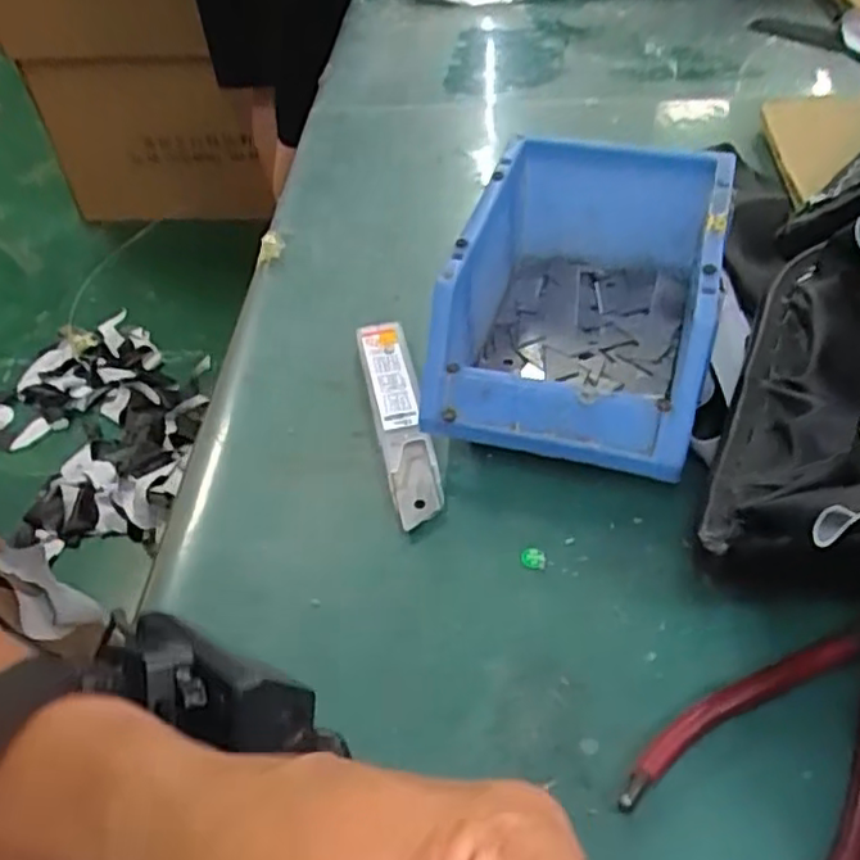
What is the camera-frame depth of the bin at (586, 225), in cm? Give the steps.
Edges: (608, 146), (546, 457)
Real size parallel to the image plane ≈ 15.6 cm
Size in the image = √((608 − 546)² + (457 − 146)²) = 317 px
Focal length ≈ 810 px
Depth = focal length × real size / size in the image = 810 × 15.6 / 317 = 39.9 cm
